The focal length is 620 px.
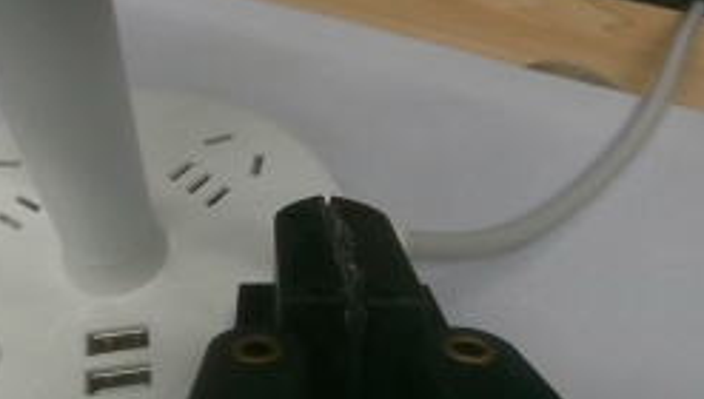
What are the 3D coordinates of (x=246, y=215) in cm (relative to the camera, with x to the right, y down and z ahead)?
(-2.6, 0.4, 14.9)

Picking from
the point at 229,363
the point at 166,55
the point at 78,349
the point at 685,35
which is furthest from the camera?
the point at 685,35

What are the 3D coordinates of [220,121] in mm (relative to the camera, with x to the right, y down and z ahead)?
(-37, -22, 169)

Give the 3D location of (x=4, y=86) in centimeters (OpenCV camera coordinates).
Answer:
(-5.4, -1.8, 9.0)

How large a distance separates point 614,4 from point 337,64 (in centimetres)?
16.2

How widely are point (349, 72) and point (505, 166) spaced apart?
6.7cm

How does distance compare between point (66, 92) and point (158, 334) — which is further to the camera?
point (158, 334)

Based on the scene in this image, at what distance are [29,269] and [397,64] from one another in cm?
15.7

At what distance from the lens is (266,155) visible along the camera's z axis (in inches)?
6.43

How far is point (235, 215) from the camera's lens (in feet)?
0.487

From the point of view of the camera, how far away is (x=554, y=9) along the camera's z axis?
0.315 m

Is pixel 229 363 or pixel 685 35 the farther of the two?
pixel 685 35

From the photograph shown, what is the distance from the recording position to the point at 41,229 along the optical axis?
0.455ft

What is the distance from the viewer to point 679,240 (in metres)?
0.202

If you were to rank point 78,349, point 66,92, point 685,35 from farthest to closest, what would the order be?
1. point 685,35
2. point 78,349
3. point 66,92

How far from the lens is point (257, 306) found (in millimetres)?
88

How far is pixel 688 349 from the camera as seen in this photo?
0.583 feet

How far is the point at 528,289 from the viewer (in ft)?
0.601

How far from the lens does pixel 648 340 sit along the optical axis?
0.178 metres

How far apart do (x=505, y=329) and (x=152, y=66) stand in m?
0.153

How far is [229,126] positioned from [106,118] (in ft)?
0.227

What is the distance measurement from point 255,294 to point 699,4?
28.8cm

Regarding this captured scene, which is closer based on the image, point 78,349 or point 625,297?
point 78,349
